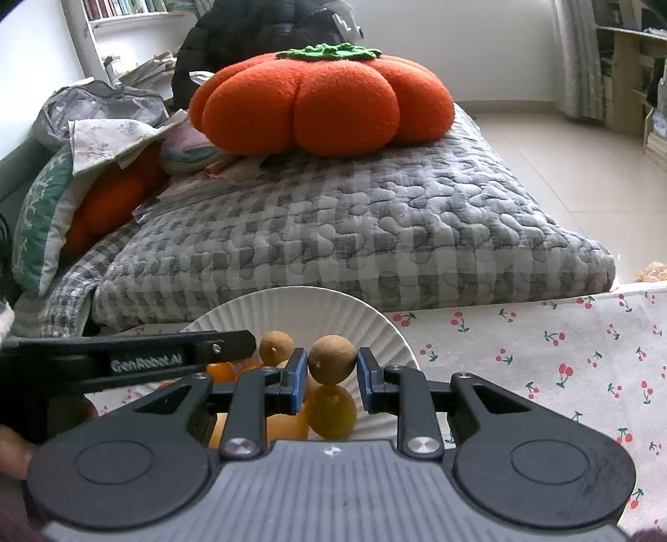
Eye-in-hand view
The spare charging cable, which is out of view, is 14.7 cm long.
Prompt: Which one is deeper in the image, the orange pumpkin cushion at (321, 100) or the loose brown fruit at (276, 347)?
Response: Of the pair the loose brown fruit at (276, 347) and the orange pumpkin cushion at (321, 100), the one farther out is the orange pumpkin cushion.

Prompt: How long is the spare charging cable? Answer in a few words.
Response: 14.7 cm

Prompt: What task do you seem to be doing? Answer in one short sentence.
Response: I seem to be picking up or placing a small round brown item at a white dish.

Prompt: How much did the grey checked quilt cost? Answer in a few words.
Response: Can't tell from the photo.

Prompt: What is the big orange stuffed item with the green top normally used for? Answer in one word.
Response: Cushioning

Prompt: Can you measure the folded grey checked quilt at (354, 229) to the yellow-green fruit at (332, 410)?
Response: Straight-line distance, the folded grey checked quilt at (354, 229) to the yellow-green fruit at (332, 410): 14.6 centimetres.

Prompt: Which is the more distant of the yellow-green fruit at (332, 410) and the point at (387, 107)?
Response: Of the yellow-green fruit at (332, 410) and the point at (387, 107), the one sitting further away is the point at (387, 107).

